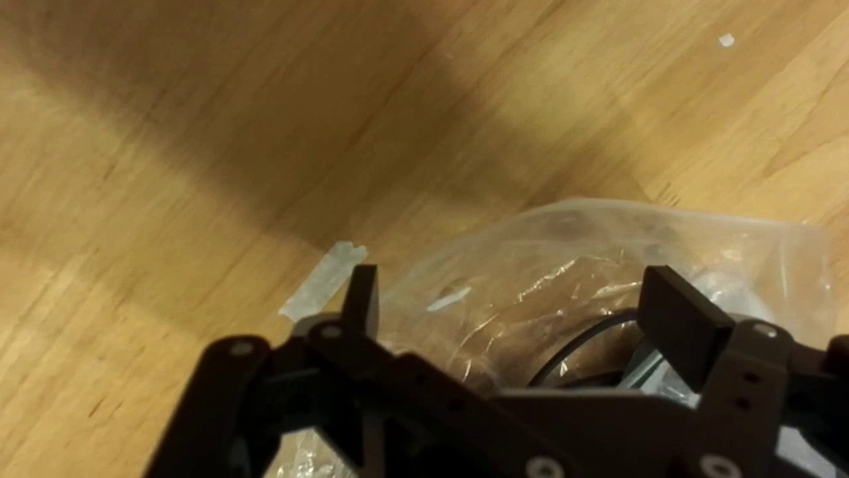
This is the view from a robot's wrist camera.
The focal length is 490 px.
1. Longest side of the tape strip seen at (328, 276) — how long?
about 40 mm
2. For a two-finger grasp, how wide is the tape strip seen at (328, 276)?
about 13 mm
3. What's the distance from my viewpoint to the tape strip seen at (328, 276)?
about 190 mm
